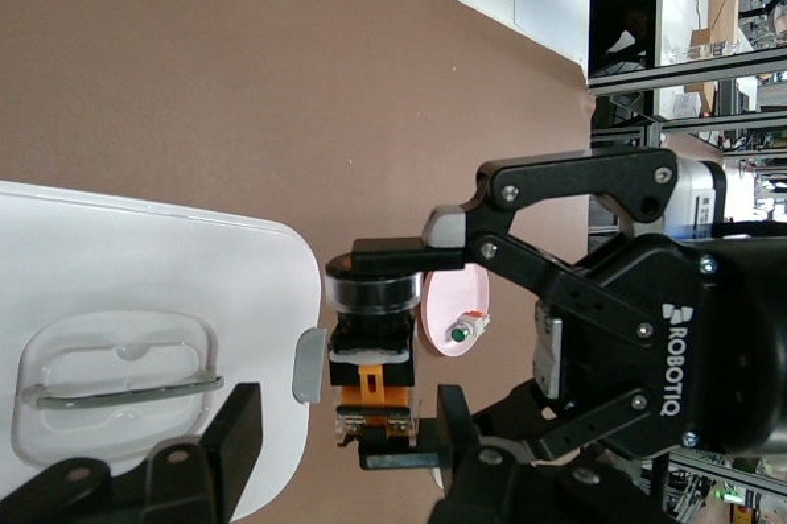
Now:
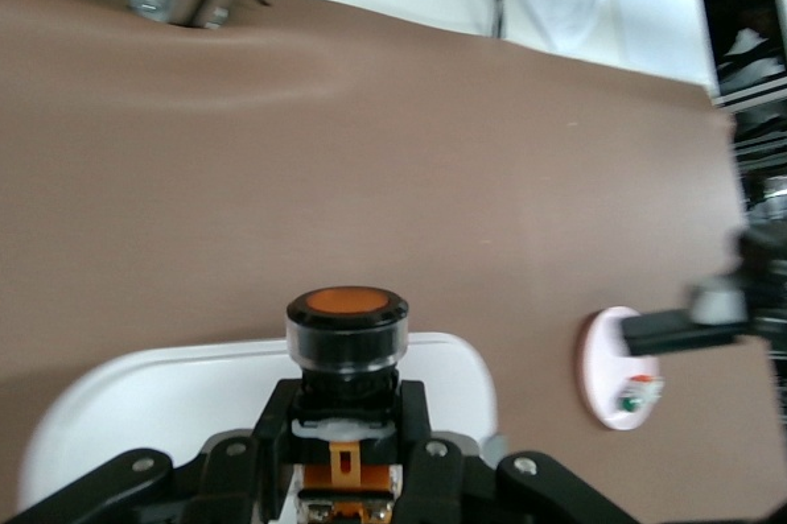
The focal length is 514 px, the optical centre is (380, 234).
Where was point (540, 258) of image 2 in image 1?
[402, 188]
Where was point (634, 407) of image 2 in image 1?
[463, 337]
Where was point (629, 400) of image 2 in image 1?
[460, 331]
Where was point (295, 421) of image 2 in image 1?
on the gripper
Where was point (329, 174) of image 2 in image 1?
[193, 56]
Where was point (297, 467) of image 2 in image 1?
on the gripper
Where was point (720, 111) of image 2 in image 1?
[588, 92]
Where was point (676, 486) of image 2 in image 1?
hidden
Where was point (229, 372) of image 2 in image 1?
[31, 214]
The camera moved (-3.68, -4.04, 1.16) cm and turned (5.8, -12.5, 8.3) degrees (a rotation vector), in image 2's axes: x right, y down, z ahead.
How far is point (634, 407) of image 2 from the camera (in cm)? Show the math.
Same point in image 1: (463, 337)
Lens distortion: small
Without the rotation = (463, 337) rotated by (-5.8, 12.5, -8.3) degrees = (608, 378)
Disparity in y = 378 − 407 = -29 px
Pixels from centre = 378 − 234 = 144 px
Depth = (focal length × move down − pixels from centre × move ahead) ÷ disparity = (514 × (-4.04) − 144 × 1.16) ÷ (-29) = (-2076.56 − 167.04) ÷ (-29) = -2243.6 ÷ (-29) = 77.4 cm
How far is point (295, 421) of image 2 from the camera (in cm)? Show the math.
Same point in image 1: it moves with the camera, so can't triangulate
Depth by eye ≈ 13.5 cm
